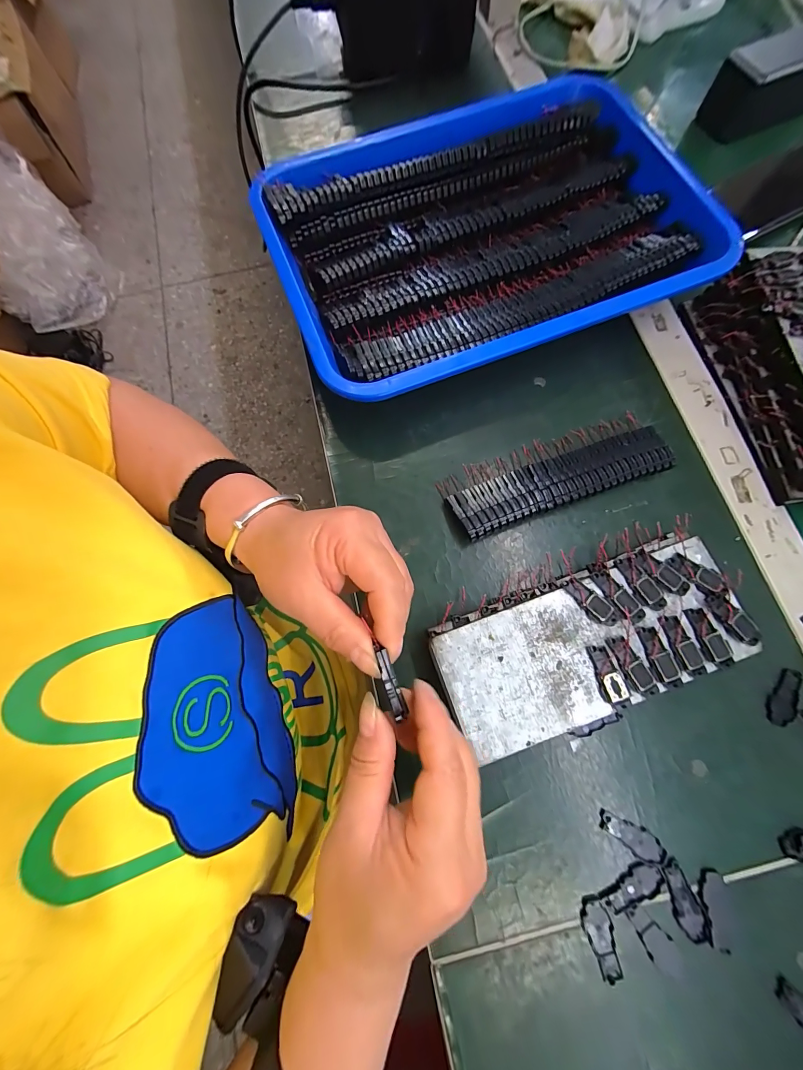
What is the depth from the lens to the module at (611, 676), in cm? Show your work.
Opposite edges: (593, 645), (622, 707)
Physical span across the view: about 4.2 cm
Apparent span = sqrt((622 - 593)^2 + (707 - 645)^2) = 68 px
Focal length: about 370 px
Depth = focal length * physical span / apparent span = 370 * 4.2 / 68 = 22.9 cm
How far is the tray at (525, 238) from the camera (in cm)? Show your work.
Opposite edges: (286, 298), (678, 158)
Physical span across the view: about 37.1 cm
Apparent span = sqrt((678 - 286)^2 + (298 - 158)^2) = 416 px
Depth = focal length * physical span / apparent span = 370 * 37.1 / 416 = 33.0 cm
